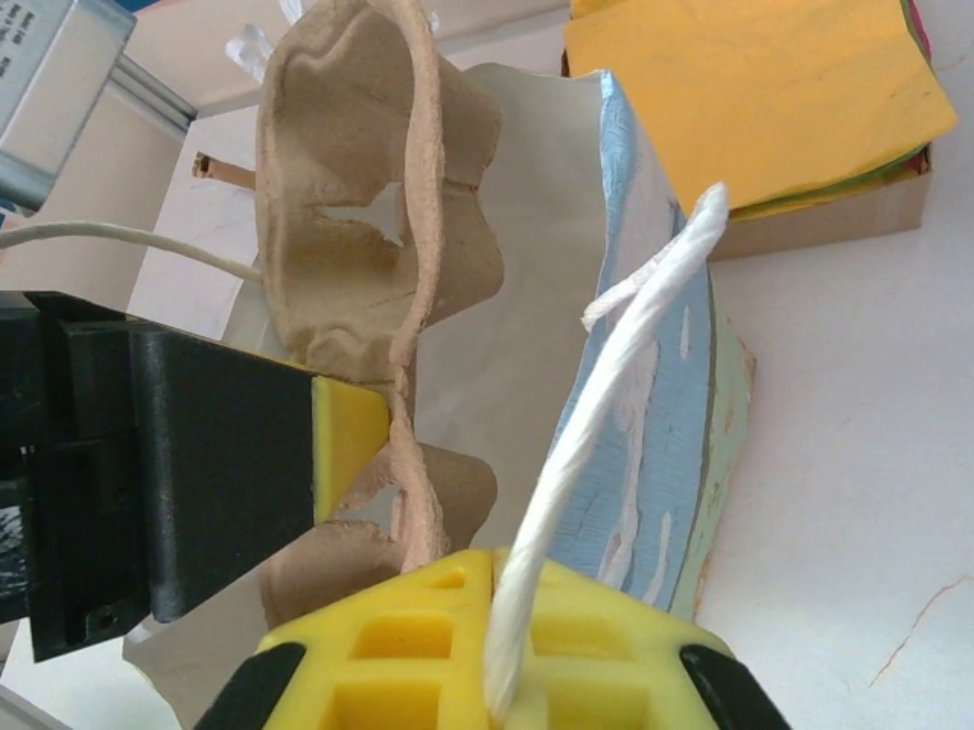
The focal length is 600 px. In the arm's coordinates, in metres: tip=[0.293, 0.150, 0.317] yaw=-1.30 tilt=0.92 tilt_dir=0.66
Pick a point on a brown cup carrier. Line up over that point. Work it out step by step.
Brown cup carrier: at (367, 113)
Where the gripper would land: (721, 587)
Gap right in the image ≈ -0.058 m
Gap up in the image ≈ 0.141 m
Image right, in the arm's axes = (cos(yaw), sin(yaw)) = (cos(-1.30), sin(-1.30)) = (0.267, -0.964)
Image up, in the arm's axes = (-sin(yaw), cos(yaw)) = (0.964, 0.267)
Move = gap right × image right + gap up × image up = -0.058 × (0.267, -0.964) + 0.141 × (0.964, 0.267) = (0.120, 0.094) m
Target = tip + move = (0.293, 0.150) + (0.120, 0.094) = (0.413, 0.244) m
Length of the move = √(0.120² + 0.094²) = 0.152 m
Lined up already (within 0.02 m)? 0.152 ≥ 0.02, so no
